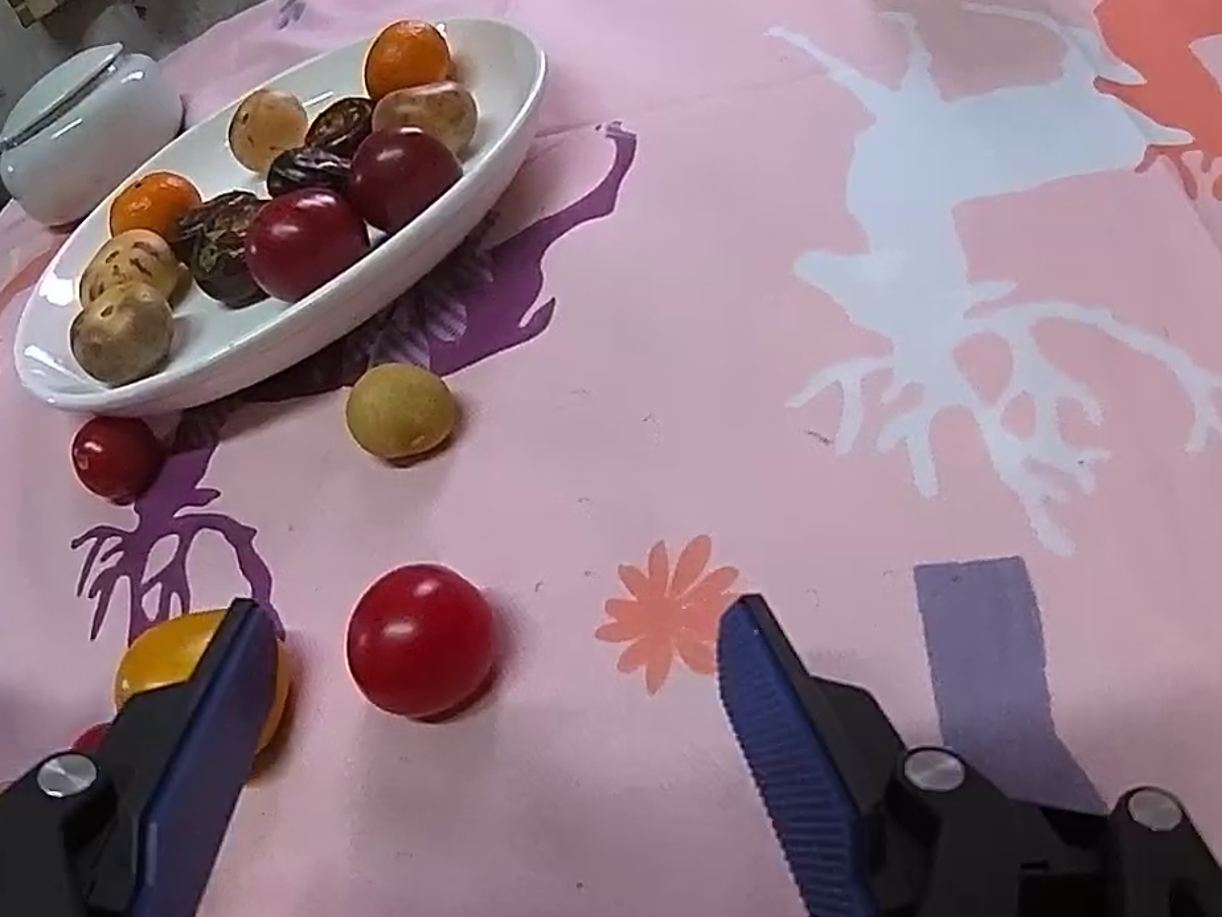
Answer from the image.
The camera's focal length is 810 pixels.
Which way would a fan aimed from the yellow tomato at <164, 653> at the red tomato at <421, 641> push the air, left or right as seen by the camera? right
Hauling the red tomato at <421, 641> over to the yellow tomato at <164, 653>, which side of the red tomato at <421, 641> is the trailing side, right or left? right
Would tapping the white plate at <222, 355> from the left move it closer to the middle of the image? yes
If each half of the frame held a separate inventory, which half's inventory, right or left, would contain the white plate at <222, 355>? left
